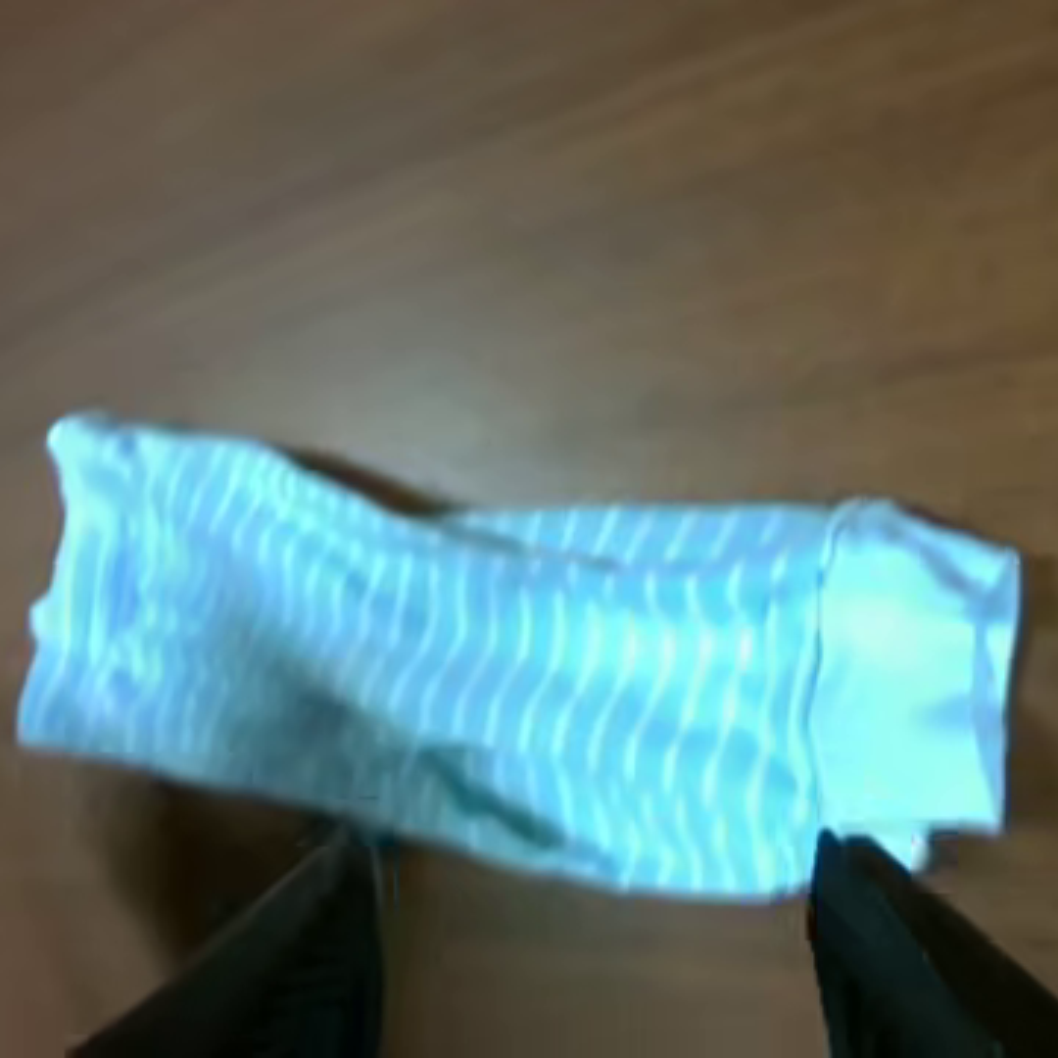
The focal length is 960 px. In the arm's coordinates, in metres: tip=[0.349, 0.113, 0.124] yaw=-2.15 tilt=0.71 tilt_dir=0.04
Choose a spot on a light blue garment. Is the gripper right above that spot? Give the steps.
Light blue garment: pixel (592, 692)
Spot straight below the gripper: (880, 756)
Offset right in the picture ~ -0.075 m
Offset up in the picture ~ 0.012 m
Picture right, in the arm's axes = (cos(yaw), sin(yaw)) = (cos(-2.15), sin(-2.15)) = (-0.547, -0.837)
Picture up, in the arm's axes = (-sin(yaw), cos(yaw)) = (0.837, -0.547)
Move = offset right * picture right + offset up * picture up = -0.075 * (-0.547, -0.837) + 0.012 * (0.837, -0.547) = (0.051, 0.056) m
Target = tip + move = (0.349, 0.113) + (0.051, 0.056) = (0.400, 0.169) m
Distance to move = sqrt(0.051**2 + 0.056**2) = 0.076 m
Lined up (within 0.02 m)? 0.076 >= 0.02, so no
